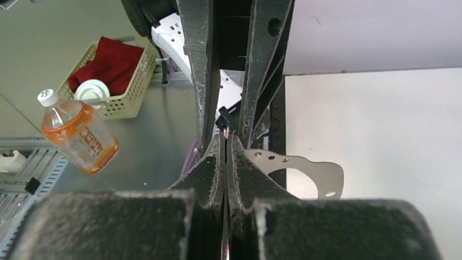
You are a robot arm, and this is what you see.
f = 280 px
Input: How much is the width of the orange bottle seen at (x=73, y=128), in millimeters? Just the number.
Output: 97
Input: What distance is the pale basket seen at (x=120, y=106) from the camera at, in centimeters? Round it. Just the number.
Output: 67
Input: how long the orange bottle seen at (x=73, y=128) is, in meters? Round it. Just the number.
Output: 0.20
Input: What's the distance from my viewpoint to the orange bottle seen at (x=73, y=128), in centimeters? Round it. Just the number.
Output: 51
